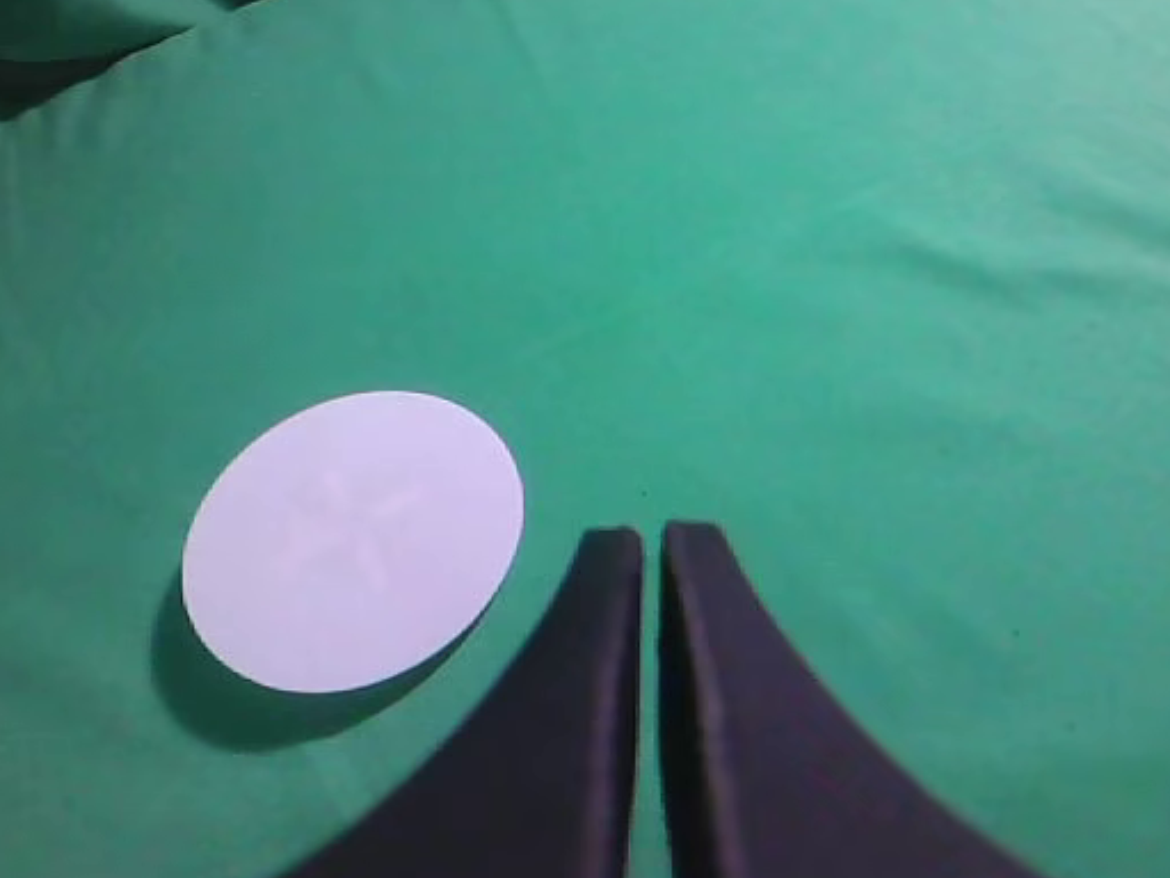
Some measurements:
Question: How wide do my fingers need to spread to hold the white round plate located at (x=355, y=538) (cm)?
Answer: Approximately 11.8 centimetres

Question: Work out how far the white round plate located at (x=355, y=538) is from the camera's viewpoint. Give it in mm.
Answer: Approximately 391 millimetres

